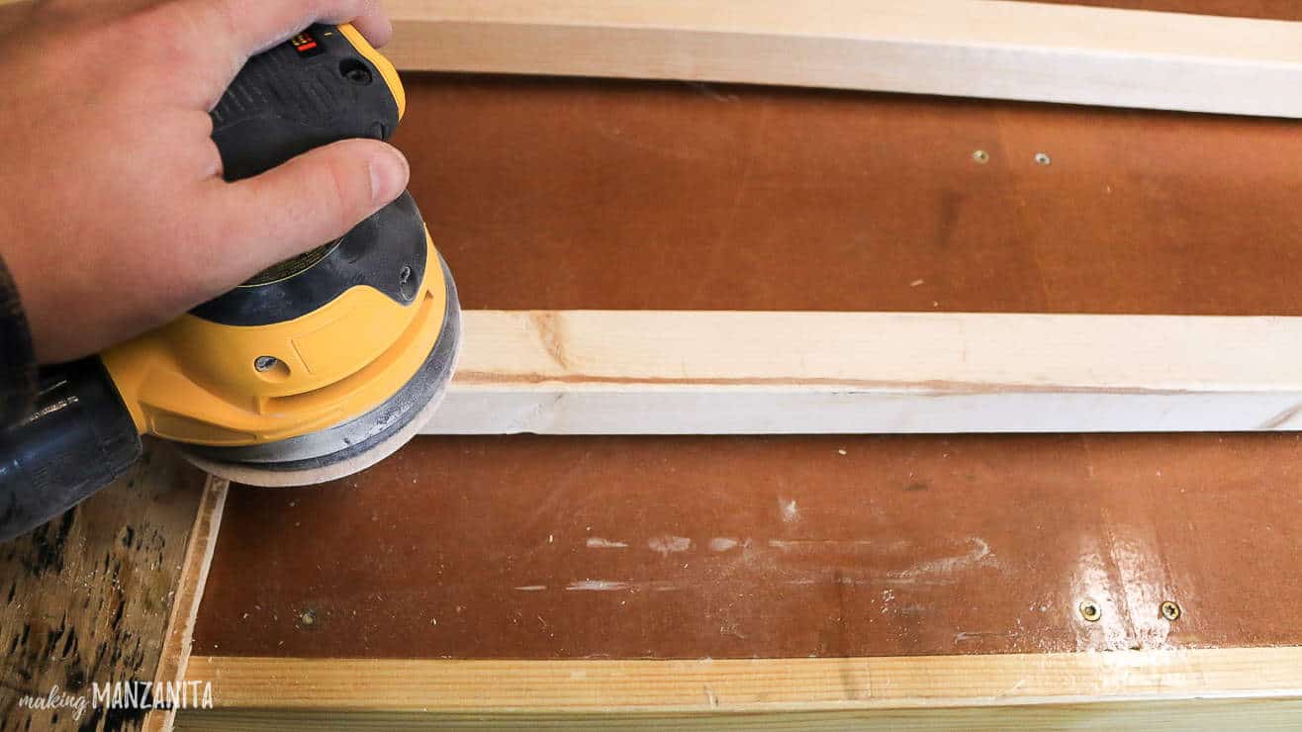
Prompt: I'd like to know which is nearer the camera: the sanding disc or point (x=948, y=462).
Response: The sanding disc.

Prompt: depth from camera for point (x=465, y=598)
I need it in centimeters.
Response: Around 57.3 cm.

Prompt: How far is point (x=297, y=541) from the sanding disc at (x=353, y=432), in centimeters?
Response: Around 13.2 cm.

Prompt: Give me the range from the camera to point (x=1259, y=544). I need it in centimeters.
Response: Around 61.7 cm.

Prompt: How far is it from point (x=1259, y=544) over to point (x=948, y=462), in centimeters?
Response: Around 15.9 cm.

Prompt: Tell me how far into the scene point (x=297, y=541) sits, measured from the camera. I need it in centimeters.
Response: Around 58.1 cm.

